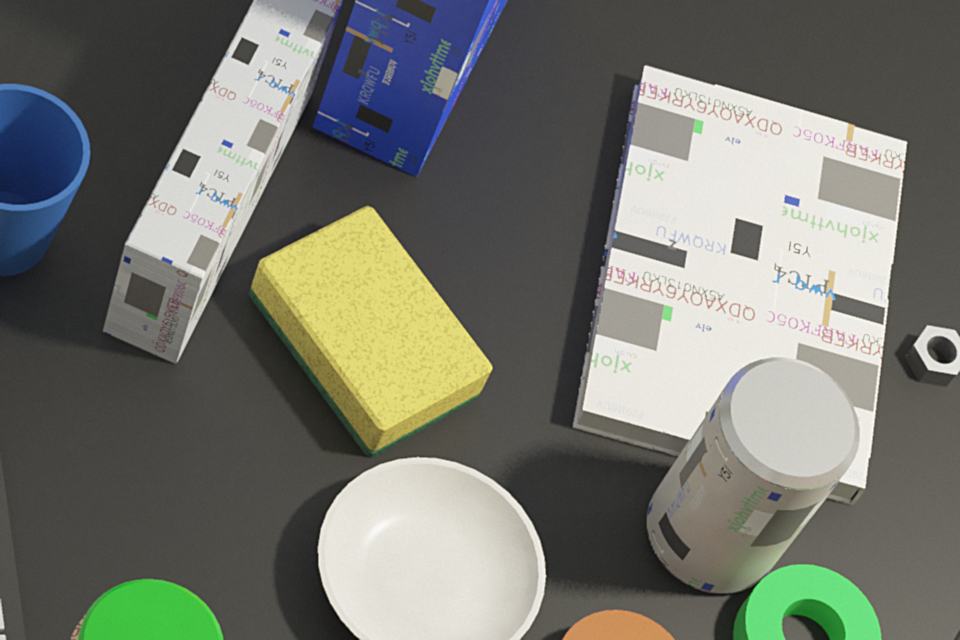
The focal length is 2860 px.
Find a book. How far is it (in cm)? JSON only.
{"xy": [738, 260], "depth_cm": 143.4}
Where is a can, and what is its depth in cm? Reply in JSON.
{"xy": [752, 474], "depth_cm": 125.9}
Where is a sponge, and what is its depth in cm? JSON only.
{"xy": [369, 330], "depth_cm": 134.9}
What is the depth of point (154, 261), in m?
1.285
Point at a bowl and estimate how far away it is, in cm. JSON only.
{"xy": [430, 555], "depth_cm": 132.9}
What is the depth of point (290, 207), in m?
1.409
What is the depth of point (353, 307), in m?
1.353
